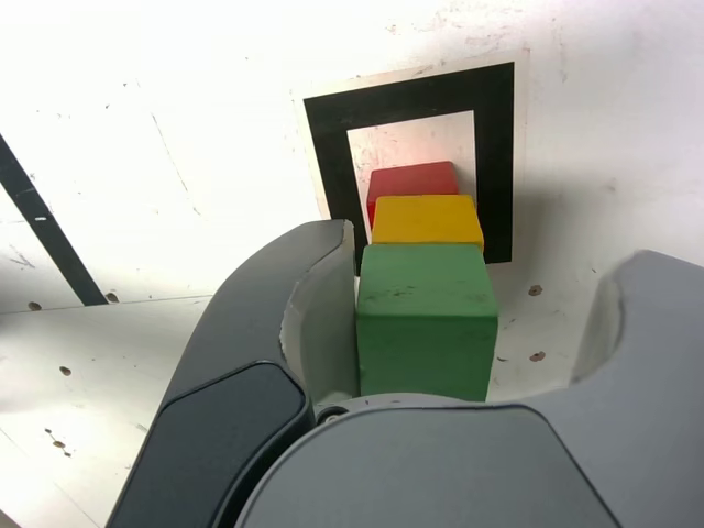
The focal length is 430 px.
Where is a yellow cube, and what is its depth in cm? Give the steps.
Position in the image: (427, 217)
Endpoints: (374, 215), (478, 223)
Apparent size = √((478 - 374)² + (223 - 215)²) = 104 px
True size ≈ 4.0 cm
Distance from the camera = focal length · true size / apparent size = 430 · 4.0 / 104 = 16.5 cm
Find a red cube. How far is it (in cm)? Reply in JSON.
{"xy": [409, 177], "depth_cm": 20.9}
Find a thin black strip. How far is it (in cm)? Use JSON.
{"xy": [39, 219], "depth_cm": 26.3}
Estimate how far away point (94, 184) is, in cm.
24.5
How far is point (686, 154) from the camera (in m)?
0.204
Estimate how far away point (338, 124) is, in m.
0.213
